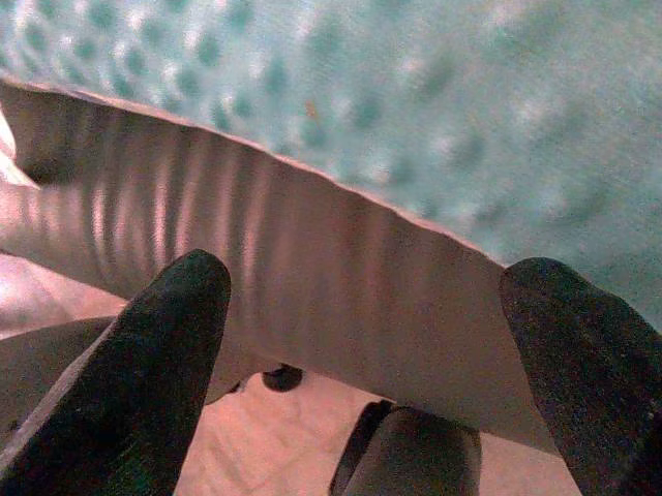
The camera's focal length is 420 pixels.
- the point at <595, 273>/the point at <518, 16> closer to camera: point at <518, 16>
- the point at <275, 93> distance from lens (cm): 11.5
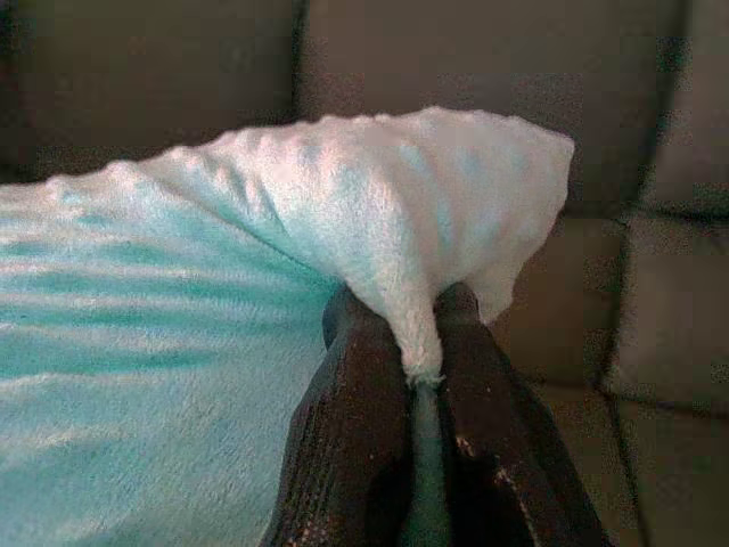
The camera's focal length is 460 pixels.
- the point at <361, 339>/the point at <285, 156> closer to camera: point at <361, 339>
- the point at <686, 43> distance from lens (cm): 58.8
